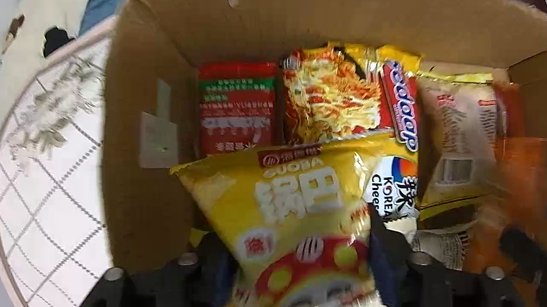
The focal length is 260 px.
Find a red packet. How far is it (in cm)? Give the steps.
Pixel: (237, 107)
Opposite edges: (199, 110), (276, 108)
Size in the image = √((276 - 199)² + (110 - 108)²) = 77 px
Real size ≈ 5.6 cm
Distance = focal length × real size / size in the image = 260 × 5.6 / 77 = 18.9 cm
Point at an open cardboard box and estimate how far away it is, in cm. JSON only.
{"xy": [258, 22], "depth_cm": 13.6}
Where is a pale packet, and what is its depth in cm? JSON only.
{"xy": [458, 128], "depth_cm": 16.6}
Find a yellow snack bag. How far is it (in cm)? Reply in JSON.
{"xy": [300, 213], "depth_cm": 9.0}
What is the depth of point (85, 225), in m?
0.156
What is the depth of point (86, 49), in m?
0.213
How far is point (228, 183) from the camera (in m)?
0.091
